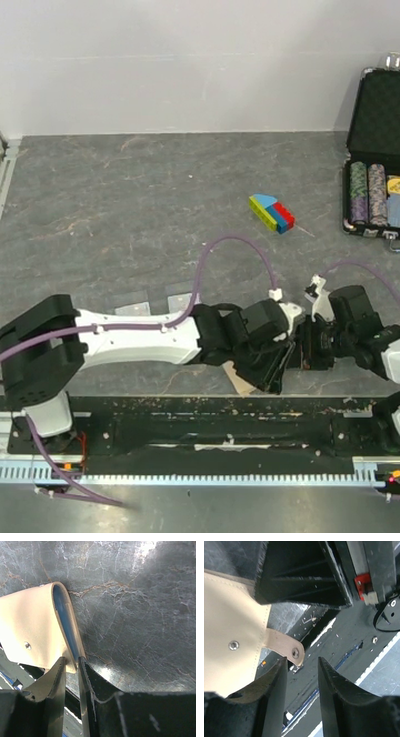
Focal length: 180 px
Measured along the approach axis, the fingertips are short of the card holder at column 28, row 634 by 2.6 centimetres.
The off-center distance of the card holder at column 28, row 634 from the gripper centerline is 4.1 centimetres left.
